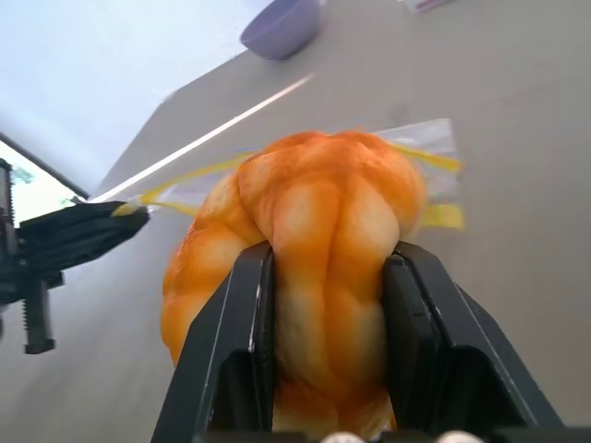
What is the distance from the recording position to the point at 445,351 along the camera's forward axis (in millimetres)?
60

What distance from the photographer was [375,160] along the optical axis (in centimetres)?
8.6

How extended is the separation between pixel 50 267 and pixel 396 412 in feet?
0.783

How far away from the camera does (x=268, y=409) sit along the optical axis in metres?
0.067

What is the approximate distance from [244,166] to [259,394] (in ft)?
0.219

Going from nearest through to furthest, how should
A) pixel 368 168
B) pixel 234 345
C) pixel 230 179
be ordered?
pixel 234 345, pixel 368 168, pixel 230 179

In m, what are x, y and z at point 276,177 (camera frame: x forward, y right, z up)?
(0.092, -0.004, 0.011)

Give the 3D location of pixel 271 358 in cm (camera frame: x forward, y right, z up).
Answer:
(7.1, -0.4, -2.7)

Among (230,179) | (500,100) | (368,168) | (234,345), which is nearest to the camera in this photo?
(234,345)

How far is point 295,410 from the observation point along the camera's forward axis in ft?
0.250

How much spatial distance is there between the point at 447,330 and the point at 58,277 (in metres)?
0.254

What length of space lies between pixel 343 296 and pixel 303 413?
2.7cm

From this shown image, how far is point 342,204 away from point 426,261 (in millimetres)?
21

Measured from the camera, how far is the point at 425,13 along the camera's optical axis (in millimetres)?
373

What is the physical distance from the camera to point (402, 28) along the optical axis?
1.257 feet

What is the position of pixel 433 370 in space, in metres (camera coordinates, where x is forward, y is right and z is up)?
(0.062, 0.024, -0.025)

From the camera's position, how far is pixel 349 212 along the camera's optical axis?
0.246ft

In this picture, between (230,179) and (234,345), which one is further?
(230,179)

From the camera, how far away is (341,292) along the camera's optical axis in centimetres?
7.2

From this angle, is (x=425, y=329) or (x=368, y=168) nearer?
(x=425, y=329)

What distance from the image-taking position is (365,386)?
73 mm

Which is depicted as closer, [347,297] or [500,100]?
[347,297]
